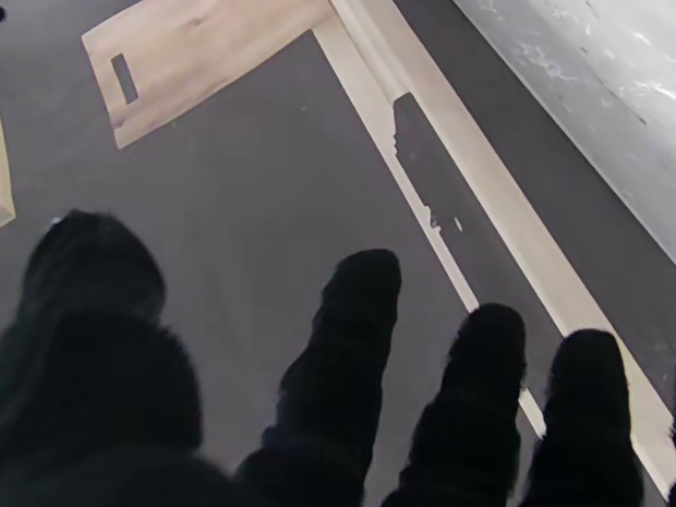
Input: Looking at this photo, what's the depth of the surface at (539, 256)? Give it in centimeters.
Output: 53.2 cm.
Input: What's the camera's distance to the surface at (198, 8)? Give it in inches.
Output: 29.8 in.
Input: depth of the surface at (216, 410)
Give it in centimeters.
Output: 60.7 cm.
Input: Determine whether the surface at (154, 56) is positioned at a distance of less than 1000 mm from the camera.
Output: Yes.
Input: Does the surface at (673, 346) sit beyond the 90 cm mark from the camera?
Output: No.
